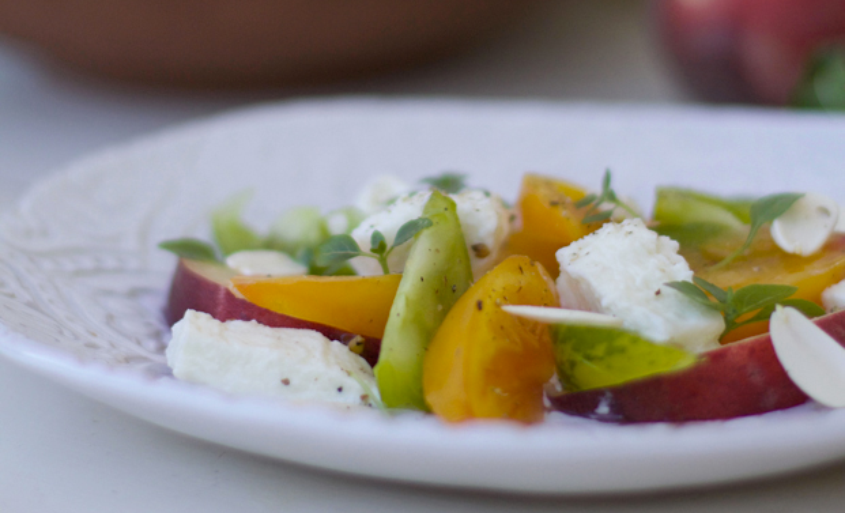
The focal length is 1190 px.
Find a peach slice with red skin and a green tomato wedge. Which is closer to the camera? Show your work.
Peach slice with red skin: at (230, 308), depth ~ 27.5 cm
Green tomato wedge: at (423, 302), depth ~ 24.8 cm
Compare the depths: 24.8 < 27.5
Closer to the camera: green tomato wedge
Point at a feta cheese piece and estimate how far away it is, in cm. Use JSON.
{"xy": [267, 362], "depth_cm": 24.6}
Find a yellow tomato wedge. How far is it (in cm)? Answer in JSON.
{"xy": [325, 300], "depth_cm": 26.2}
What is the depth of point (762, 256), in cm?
27.4
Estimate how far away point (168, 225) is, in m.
0.357
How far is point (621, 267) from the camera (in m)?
0.249
